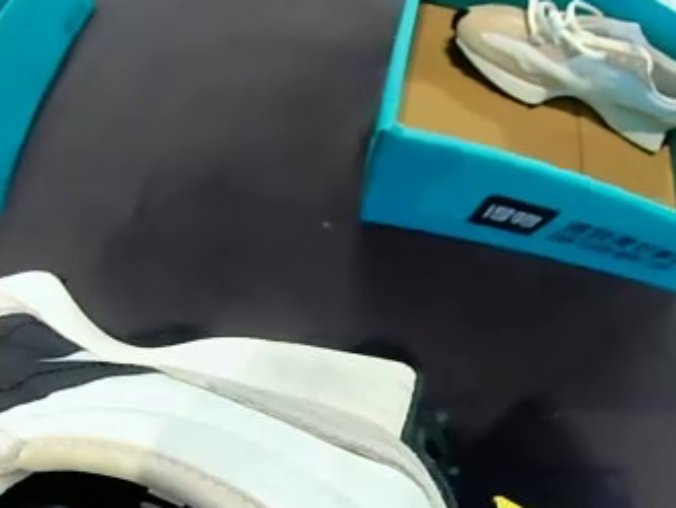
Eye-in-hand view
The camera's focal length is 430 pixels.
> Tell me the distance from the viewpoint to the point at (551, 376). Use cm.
33.4
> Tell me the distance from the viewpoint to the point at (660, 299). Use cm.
36.1
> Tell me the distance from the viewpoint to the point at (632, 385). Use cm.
33.3
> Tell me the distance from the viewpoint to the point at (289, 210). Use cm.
36.9
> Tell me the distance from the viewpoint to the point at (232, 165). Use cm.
37.9
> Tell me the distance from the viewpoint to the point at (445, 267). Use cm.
35.9
